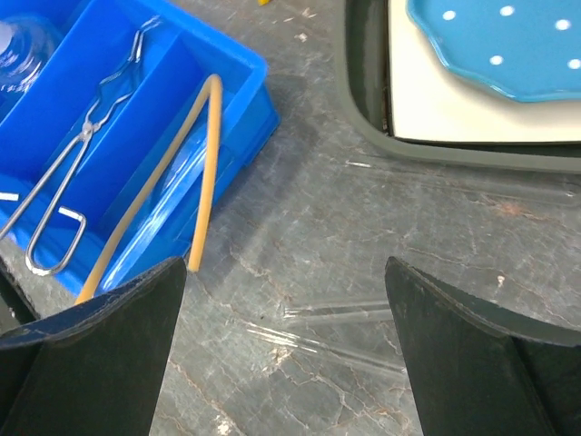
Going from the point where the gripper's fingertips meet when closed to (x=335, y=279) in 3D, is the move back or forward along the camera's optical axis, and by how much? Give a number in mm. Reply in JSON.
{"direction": "forward", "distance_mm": 142}

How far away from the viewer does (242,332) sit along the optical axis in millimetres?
295

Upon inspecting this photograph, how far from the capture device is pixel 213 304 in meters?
0.302

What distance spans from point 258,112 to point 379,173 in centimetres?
11.2

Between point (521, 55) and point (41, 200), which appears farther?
point (41, 200)

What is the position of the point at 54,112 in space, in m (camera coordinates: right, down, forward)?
(-0.207, -0.094, 0.311)

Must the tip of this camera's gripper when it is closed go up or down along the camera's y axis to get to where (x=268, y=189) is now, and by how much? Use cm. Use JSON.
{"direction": "up", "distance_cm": 4.6}

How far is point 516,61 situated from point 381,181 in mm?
124

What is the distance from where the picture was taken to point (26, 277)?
330 millimetres

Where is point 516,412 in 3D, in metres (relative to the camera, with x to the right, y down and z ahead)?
(0.043, 0.037, 0.067)

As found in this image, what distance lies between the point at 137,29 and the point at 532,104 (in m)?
0.339

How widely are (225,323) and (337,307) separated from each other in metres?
0.095

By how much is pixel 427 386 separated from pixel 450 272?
7.60 inches

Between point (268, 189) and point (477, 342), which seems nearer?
point (477, 342)

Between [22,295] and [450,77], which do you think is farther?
[22,295]

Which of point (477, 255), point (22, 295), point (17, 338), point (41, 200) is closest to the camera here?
point (17, 338)

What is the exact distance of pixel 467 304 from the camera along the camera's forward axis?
0.302 ft

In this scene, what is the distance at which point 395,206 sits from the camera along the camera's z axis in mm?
292

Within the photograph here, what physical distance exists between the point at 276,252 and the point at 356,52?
0.180m

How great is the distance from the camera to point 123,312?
0.094 metres

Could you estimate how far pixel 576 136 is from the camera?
24.7 centimetres

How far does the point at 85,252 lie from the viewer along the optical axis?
27.2cm

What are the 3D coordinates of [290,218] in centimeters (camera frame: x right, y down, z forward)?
(0.1, 0.0, 30.3)

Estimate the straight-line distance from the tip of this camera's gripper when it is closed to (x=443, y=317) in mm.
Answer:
70

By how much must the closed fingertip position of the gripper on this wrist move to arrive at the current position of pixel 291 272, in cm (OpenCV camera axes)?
(0.4, 2.4, 14.8)

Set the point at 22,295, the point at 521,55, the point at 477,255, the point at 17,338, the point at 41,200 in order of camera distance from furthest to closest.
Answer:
the point at 22,295 → the point at 41,200 → the point at 477,255 → the point at 521,55 → the point at 17,338

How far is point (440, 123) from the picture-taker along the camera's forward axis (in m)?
0.259
